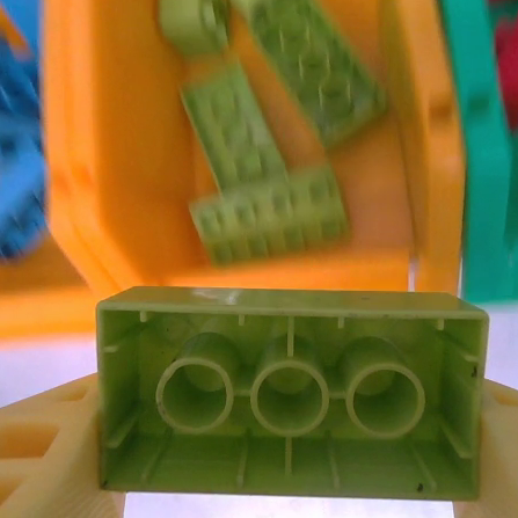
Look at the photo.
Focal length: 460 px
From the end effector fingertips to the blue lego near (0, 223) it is 0.182 metres.
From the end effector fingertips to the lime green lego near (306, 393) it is 0.017 metres.
